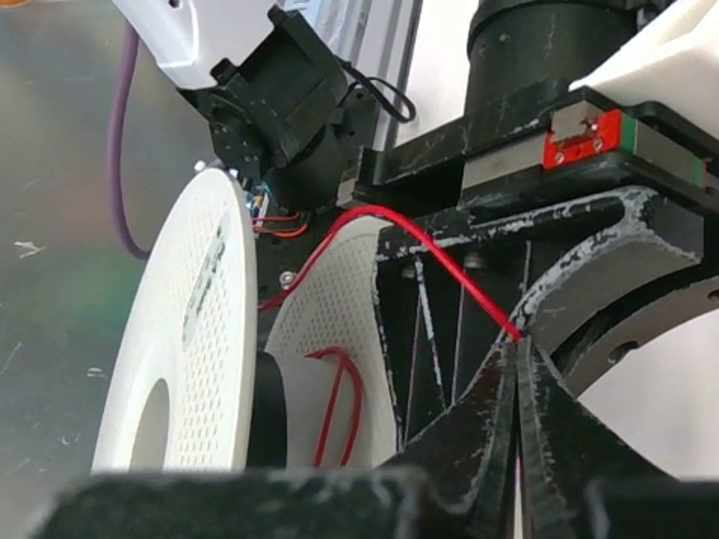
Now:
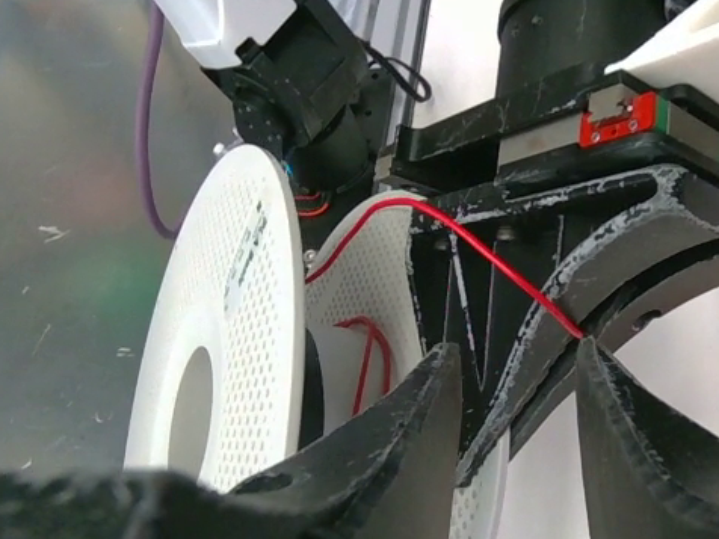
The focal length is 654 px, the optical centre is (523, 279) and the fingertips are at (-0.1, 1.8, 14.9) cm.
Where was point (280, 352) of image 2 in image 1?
[228, 387]
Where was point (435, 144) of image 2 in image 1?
[399, 167]
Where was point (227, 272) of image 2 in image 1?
[187, 300]
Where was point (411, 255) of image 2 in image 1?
[377, 284]
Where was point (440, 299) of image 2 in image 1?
[408, 330]
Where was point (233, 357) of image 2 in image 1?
[187, 390]
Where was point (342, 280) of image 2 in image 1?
[317, 308]
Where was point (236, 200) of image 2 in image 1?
[200, 224]
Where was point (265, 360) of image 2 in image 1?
[214, 395]
